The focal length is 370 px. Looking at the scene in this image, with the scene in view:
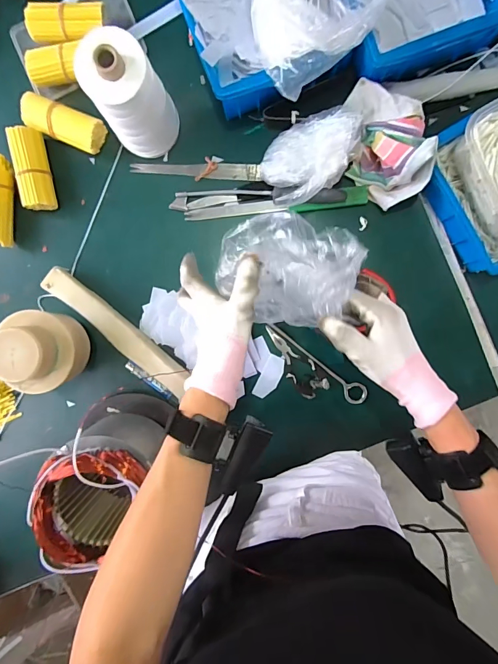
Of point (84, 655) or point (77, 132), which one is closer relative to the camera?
point (84, 655)

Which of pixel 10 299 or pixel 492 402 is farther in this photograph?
pixel 492 402

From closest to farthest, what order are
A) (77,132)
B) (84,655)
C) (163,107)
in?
(84,655) → (163,107) → (77,132)

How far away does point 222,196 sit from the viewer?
0.557m

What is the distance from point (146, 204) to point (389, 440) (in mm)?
510

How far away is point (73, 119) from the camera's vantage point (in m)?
0.535

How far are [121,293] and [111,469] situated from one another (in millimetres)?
270

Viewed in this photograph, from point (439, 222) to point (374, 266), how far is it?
10.7cm

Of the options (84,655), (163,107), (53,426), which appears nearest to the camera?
(84,655)

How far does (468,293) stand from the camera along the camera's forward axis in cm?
54.6

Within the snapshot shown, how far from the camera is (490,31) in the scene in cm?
47.1

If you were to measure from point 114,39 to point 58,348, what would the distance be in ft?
1.210

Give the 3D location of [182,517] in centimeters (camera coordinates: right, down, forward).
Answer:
(-5.4, 15.1, 29.8)

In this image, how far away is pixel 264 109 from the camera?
51.8cm

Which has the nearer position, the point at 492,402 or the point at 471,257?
the point at 471,257

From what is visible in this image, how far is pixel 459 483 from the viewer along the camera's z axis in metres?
0.339

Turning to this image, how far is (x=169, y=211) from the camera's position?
0.558 m

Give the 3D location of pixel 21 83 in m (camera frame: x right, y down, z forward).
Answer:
(-0.343, -0.375, 0.554)

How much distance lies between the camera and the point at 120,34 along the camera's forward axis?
1.301ft

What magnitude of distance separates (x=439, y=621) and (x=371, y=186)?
50.5 centimetres

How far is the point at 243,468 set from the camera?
1.126 ft

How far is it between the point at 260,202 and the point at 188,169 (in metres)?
0.124

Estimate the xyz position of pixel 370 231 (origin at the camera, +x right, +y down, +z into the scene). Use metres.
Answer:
(0.182, -0.151, 0.552)
